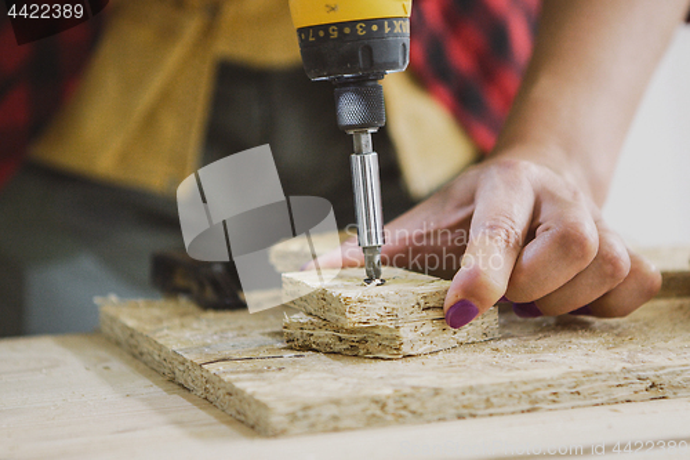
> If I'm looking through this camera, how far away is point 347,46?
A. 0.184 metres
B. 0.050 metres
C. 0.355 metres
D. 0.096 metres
C
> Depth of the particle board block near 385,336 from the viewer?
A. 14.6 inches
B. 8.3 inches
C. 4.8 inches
A
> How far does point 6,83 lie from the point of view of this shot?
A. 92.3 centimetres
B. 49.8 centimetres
B
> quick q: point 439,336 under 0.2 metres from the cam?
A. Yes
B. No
B
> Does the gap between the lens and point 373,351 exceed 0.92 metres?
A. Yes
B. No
B
